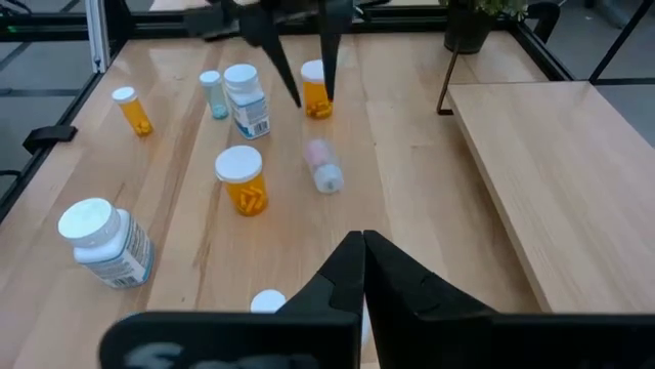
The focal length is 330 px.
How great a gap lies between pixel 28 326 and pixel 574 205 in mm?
512

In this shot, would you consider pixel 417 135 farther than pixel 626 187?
Yes

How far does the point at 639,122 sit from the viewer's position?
168.8 centimetres

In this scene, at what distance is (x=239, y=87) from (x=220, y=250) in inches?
7.39

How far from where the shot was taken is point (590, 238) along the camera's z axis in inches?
11.50

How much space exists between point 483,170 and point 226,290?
0.287 metres

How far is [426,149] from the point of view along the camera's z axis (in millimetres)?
425

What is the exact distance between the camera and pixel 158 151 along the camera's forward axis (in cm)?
42.4

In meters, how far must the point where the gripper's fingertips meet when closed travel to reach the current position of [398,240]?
0.243

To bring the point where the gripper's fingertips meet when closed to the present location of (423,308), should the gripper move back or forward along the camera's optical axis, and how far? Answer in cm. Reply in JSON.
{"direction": "back", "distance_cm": 5.1}

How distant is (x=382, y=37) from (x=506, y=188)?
40.6 cm

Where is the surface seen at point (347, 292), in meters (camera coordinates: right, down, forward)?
(0.004, 0.021, 0.064)

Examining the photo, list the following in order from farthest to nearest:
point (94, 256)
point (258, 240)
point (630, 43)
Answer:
point (630, 43), point (258, 240), point (94, 256)

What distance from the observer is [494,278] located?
1.034 ft

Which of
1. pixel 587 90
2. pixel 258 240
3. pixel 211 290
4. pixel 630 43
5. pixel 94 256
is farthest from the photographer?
pixel 630 43

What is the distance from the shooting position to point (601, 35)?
88.57 inches

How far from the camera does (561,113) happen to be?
0.397m

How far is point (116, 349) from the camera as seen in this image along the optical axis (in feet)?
0.116

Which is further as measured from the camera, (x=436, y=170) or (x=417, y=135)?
(x=417, y=135)

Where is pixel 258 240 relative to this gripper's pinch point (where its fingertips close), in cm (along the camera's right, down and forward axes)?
(-8.4, 3.8, 23.3)

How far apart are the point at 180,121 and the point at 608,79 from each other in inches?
95.35

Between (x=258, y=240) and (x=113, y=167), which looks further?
(x=113, y=167)

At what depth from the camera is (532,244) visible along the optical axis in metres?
0.289

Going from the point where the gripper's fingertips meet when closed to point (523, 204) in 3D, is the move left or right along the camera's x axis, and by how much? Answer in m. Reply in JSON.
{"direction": "right", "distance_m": 0.176}

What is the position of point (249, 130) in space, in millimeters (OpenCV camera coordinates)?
(-102, -70, 424)

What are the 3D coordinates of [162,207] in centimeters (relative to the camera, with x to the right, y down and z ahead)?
(-18.7, 2.5, 36.8)

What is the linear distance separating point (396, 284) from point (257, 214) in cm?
30.8
